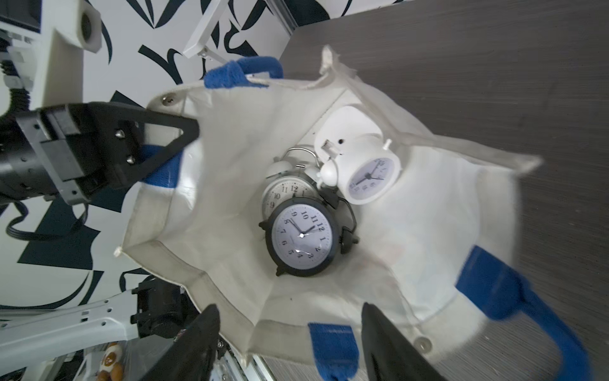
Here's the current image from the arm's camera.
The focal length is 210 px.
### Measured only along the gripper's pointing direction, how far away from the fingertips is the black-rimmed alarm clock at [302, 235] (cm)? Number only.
16.9

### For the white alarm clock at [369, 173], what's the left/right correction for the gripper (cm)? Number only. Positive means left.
-8.2

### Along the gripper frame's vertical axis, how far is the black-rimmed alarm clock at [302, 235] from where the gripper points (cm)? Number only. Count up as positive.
-8.8

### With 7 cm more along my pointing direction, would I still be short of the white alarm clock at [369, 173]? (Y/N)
Y

